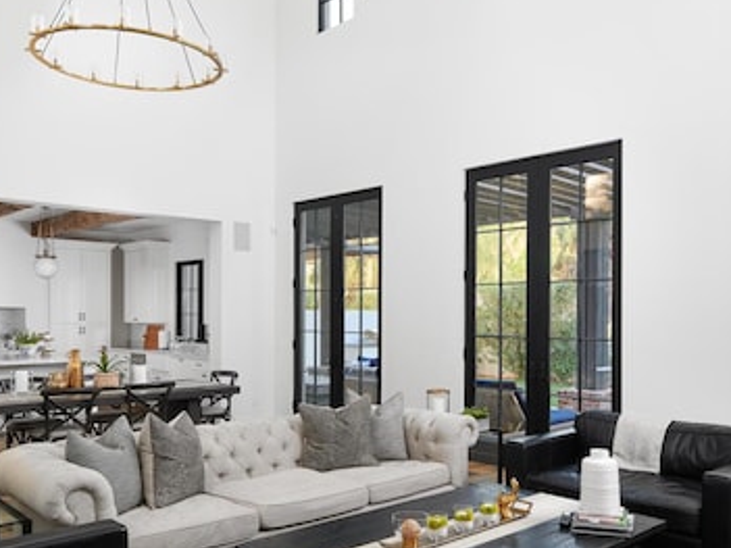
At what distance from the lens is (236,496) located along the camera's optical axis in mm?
3996

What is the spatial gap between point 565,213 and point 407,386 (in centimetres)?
237

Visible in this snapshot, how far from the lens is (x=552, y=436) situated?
4764 millimetres

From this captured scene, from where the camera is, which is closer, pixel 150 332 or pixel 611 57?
pixel 611 57

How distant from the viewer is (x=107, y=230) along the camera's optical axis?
12.0m

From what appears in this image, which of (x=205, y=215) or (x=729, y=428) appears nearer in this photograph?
(x=729, y=428)

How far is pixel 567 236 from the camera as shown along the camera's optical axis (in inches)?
237

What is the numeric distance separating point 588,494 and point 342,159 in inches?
215

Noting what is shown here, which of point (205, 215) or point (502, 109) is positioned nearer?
point (502, 109)

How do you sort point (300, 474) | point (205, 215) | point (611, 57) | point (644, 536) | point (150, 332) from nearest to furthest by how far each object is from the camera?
point (644, 536) < point (300, 474) < point (611, 57) < point (205, 215) < point (150, 332)

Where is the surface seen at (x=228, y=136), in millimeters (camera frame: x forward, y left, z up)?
(8687, 1572, 1571)

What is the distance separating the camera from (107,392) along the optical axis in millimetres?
6048

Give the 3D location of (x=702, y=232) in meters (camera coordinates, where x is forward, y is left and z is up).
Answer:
(5.10, -2.38, 0.29)

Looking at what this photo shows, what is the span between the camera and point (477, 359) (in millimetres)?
6668

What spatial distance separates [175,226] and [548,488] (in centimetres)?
829

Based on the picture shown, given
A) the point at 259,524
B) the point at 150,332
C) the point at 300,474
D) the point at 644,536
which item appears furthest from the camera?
the point at 150,332

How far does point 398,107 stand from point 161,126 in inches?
104

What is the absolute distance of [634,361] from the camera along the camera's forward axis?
17.9 ft

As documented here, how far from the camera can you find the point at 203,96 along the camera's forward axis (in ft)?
27.8

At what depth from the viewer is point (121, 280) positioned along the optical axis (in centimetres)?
1293

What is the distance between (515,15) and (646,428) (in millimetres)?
3715

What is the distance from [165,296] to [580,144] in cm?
767

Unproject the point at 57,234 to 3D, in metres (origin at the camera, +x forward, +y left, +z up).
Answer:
(11.01, 4.47, 0.56)
